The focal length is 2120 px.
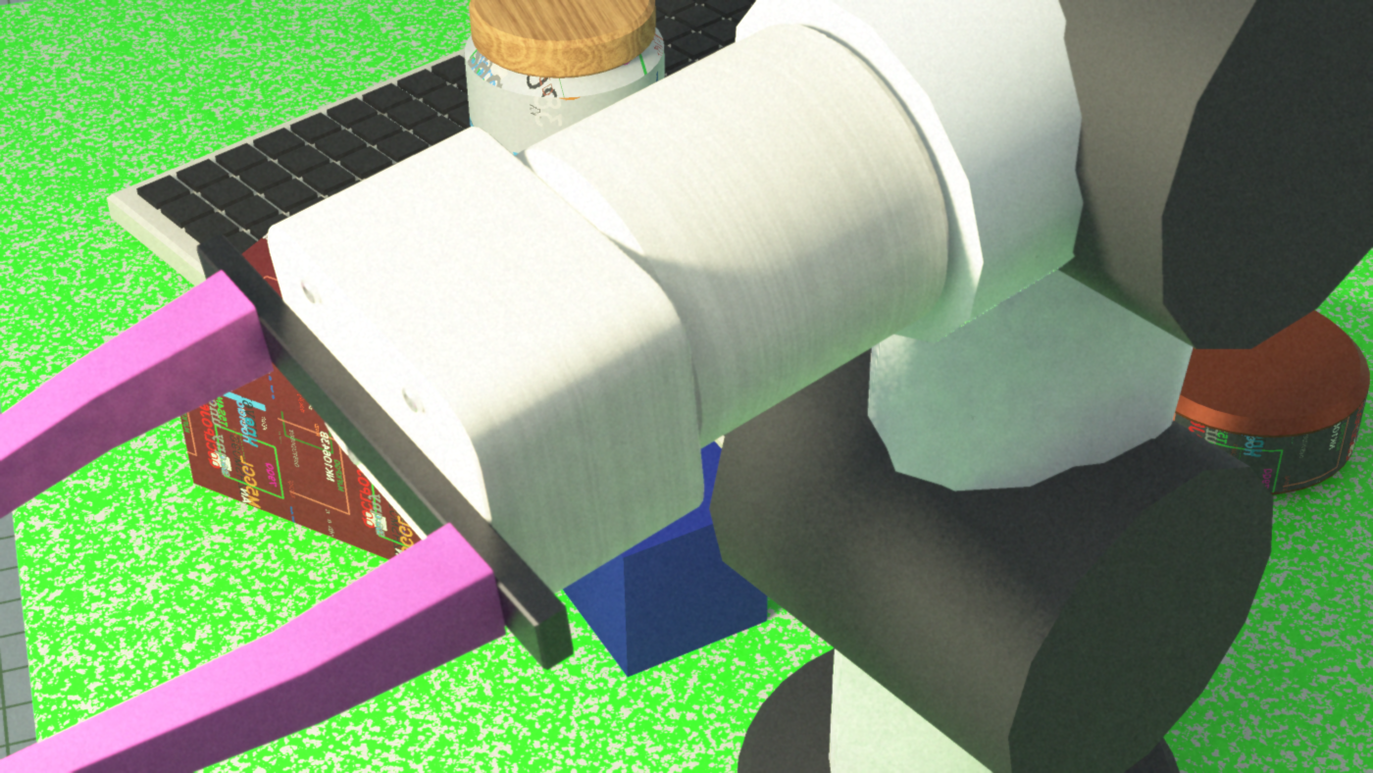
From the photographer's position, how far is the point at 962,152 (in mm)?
376

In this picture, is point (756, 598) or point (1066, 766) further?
point (756, 598)

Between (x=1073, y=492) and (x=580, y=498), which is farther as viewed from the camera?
(x=1073, y=492)

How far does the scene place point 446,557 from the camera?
0.34 meters

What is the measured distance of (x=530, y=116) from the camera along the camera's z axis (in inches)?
29.91

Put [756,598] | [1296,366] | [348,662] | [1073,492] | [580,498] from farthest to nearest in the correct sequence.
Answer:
1. [1296,366]
2. [756,598]
3. [1073,492]
4. [580,498]
5. [348,662]

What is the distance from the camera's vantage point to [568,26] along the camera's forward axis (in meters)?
0.75

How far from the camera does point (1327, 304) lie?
33.15 inches

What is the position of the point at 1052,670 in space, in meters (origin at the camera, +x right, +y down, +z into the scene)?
(0.084, 0.065, 0.489)

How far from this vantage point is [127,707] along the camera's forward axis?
1.058ft

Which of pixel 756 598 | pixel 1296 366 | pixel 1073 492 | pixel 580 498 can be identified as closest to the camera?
pixel 580 498

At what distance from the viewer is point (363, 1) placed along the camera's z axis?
1049 mm

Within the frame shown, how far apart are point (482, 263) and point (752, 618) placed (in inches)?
14.22

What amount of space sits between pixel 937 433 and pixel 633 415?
0.16m

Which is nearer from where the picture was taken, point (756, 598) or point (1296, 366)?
point (756, 598)

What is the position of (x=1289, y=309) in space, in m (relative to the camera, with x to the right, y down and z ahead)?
(0.122, -0.016, 0.429)

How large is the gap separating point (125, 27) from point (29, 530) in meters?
0.37

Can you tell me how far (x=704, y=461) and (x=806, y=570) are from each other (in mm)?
161

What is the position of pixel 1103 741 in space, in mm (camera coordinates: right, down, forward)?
(104, 88, 527)

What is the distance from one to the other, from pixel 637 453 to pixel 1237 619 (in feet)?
0.80

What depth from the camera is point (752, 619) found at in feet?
2.29

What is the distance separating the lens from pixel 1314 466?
0.74m

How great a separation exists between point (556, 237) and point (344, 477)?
0.37 m
